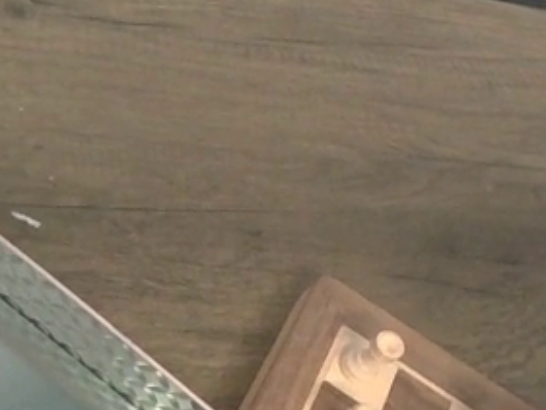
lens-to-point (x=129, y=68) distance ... 18in
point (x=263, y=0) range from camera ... 21in
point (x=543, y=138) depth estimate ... 22in
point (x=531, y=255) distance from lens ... 19in
